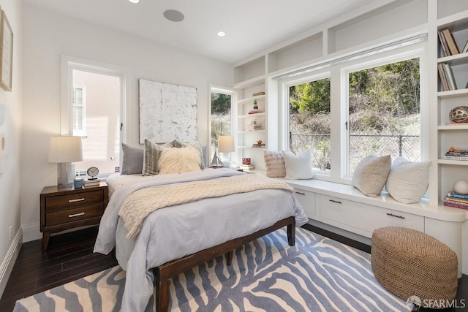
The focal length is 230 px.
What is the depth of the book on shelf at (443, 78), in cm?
214.1
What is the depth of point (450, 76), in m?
2.119
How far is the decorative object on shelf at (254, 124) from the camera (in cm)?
440.6
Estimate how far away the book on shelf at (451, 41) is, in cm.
210.9
